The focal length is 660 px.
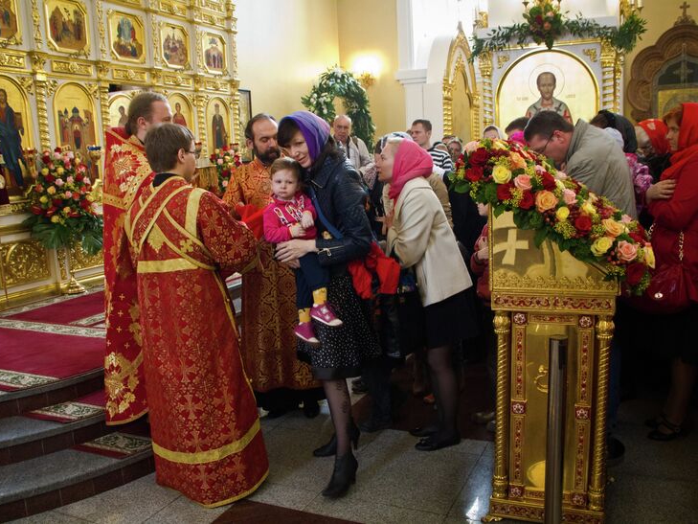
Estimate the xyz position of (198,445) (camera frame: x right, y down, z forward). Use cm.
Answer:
(-75, 91, 327)

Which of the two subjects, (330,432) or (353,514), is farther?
(330,432)

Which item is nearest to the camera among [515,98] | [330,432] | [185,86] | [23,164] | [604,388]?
[604,388]

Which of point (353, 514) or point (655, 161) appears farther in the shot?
point (655, 161)

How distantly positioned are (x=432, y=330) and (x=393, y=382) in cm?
155

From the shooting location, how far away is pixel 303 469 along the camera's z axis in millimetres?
3735

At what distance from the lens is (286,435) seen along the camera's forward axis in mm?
4225

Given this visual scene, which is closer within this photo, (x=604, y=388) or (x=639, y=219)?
(x=604, y=388)

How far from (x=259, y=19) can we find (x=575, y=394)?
10346 mm

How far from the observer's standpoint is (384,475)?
361cm

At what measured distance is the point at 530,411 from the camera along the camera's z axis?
10.0 ft

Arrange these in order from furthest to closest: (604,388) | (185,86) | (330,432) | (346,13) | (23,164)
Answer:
(346,13)
(185,86)
(23,164)
(330,432)
(604,388)

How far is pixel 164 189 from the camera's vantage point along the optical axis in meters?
3.20

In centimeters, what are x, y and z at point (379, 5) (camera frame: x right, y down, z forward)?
(65, -543, 1398)

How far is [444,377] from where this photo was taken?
378 centimetres

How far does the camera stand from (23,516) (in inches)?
136

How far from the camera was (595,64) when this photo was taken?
10.6 meters

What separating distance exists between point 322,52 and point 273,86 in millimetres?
2224

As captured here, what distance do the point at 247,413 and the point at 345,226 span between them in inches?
42.8

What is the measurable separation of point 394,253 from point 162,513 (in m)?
1.81

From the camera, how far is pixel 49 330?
5577 millimetres

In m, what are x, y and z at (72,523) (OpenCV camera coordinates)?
(-1.40, 1.32, 3.34)

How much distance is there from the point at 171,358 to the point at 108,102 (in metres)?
5.48
